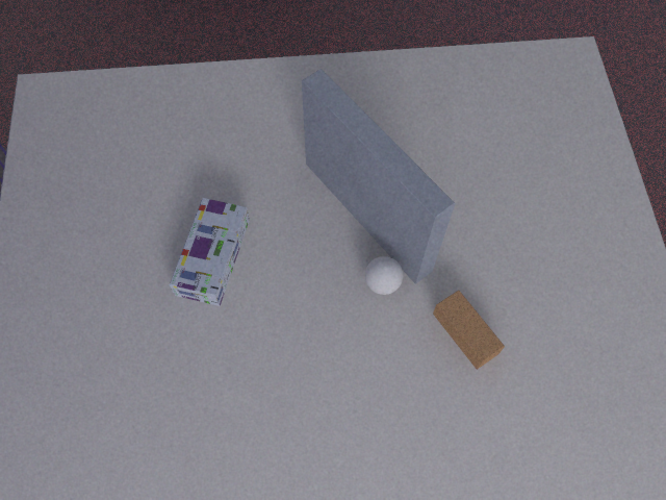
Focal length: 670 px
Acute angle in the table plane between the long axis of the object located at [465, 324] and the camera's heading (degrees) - 35°
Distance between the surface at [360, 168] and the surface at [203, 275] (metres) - 0.19 metres
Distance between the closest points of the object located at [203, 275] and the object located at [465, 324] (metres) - 0.22 metres
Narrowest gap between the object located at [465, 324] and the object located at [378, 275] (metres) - 0.04 metres
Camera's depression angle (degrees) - 64°
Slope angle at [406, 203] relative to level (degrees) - 90°
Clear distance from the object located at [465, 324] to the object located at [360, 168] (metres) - 0.04 metres
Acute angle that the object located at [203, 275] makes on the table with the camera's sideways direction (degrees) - 76°
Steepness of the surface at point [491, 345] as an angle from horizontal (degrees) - 1°
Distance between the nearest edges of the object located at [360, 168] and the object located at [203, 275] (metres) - 0.09 metres
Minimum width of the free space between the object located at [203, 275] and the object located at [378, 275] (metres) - 0.14 metres
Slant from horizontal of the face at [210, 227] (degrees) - 0°
